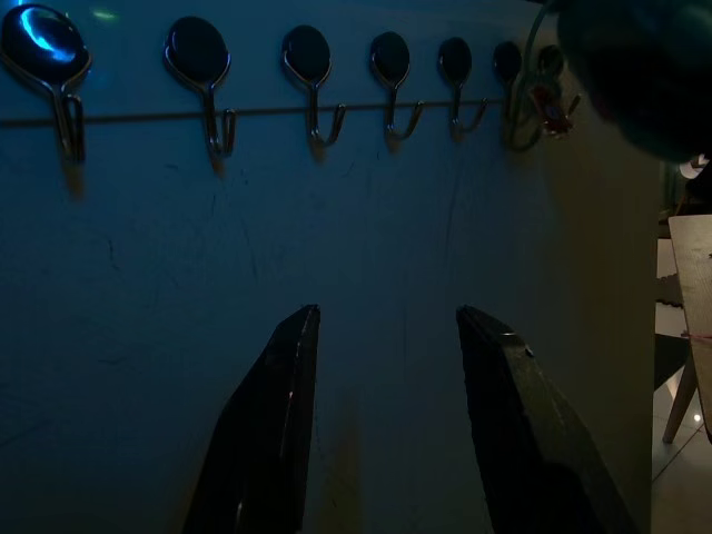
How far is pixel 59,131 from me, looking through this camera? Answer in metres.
0.127 metres
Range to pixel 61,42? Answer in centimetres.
12.2 centimetres
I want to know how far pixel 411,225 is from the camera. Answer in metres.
0.236 metres
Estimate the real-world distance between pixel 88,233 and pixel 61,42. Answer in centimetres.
5.4 centimetres
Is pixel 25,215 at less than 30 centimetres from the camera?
yes
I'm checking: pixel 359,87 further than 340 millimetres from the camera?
no
